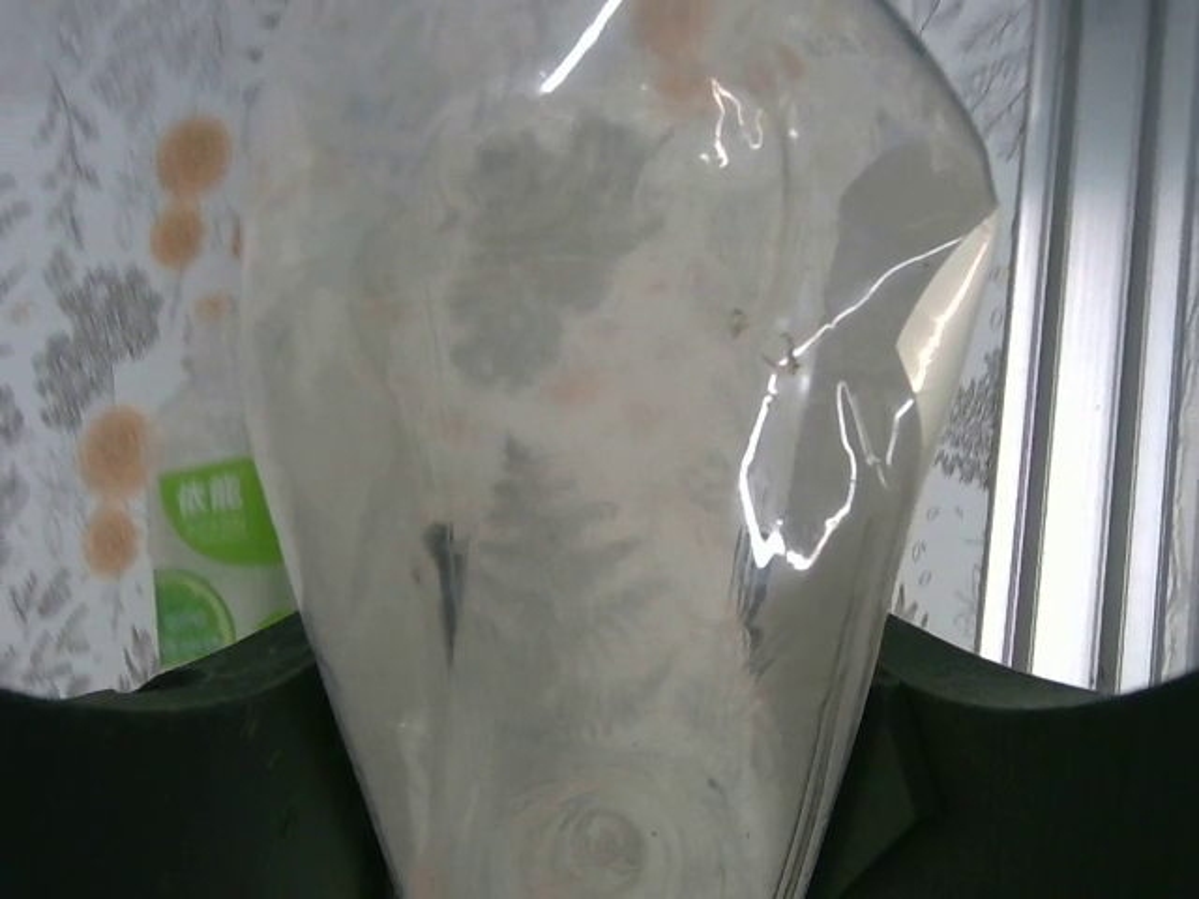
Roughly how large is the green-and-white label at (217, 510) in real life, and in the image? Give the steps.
Physical size ≈ 3.9 cm
Edge pixels: (206, 465), (231, 565)
Size in pixels = sqrt((231 - 206)^2 + (565 - 465)^2) = 103 px
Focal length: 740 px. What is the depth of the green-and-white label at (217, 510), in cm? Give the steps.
Depth = focal length * physical size / size in pixels = 740 * 3.9 / 103 = 28.0 cm
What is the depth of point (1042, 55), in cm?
29.3
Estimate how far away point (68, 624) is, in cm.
33.5
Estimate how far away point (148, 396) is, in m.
0.342
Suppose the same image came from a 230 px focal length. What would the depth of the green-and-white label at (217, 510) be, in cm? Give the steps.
Depth = focal length * physical size / size in pixels = 230 * 3.9 / 103 = 8.7 cm
